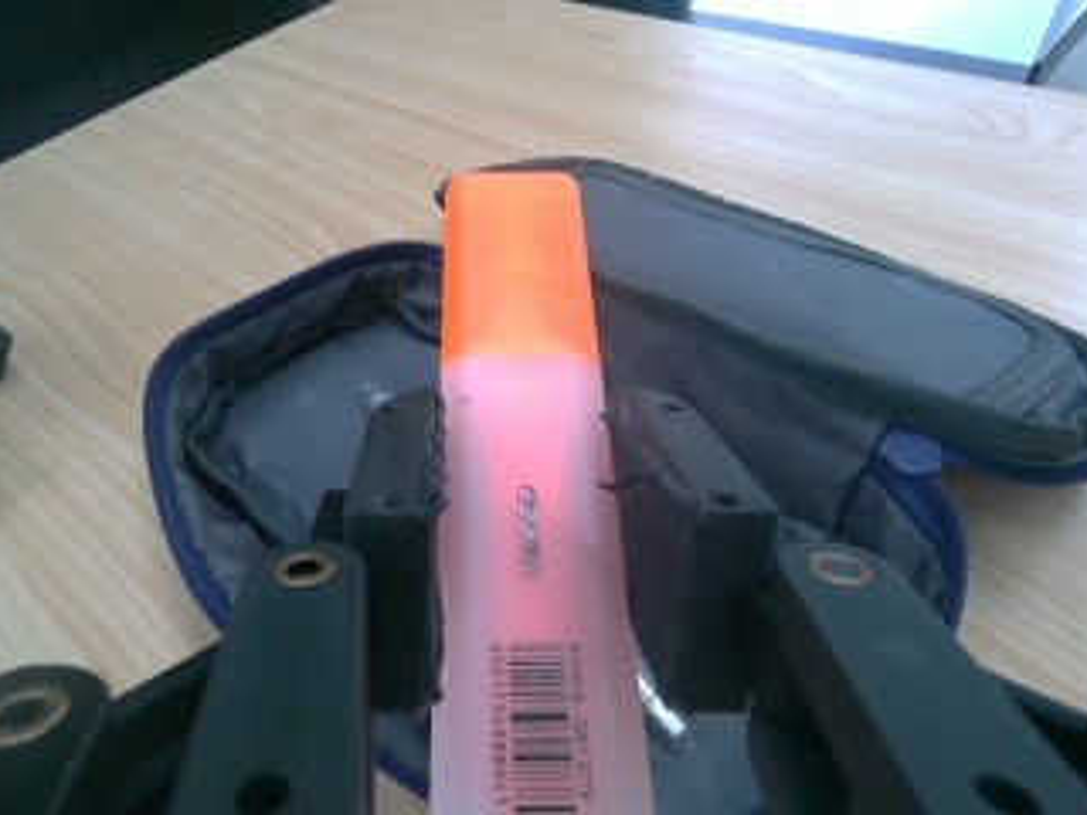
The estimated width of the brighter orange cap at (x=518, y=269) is 0.7in.
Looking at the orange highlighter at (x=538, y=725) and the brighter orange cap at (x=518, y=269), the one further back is the brighter orange cap.
